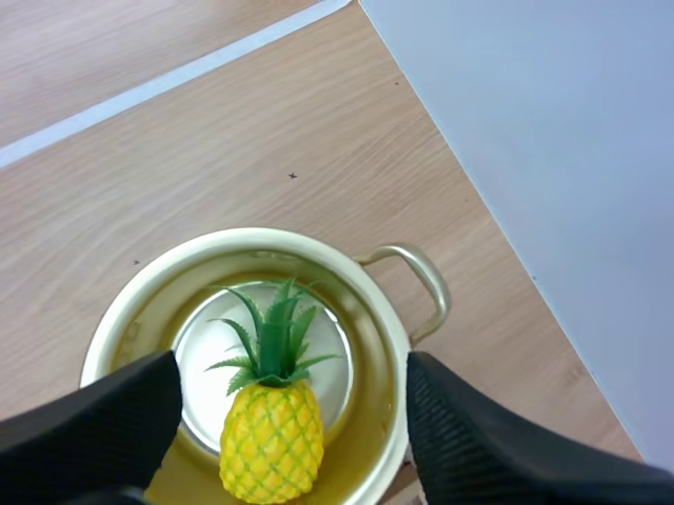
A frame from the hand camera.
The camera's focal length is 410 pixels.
> Tell me the distance between the camera and the pineapple at pixel (271,433).
Approx. 0.195 meters
> Which is at a greater distance from the camera, the pot at pixel (371,298) or the spot at (26,245)?
The spot at (26,245)
> What's the additional depth of the spot at (165,165) compared with the spot at (282,423)?
Approx. 0.090 meters
> Which one is more distant from the lens: the spot at (190,124) or the spot at (91,361)?
The spot at (190,124)
> Give the depth of the spot at (652,402) relative to the camera.
Approx. 0.294 meters
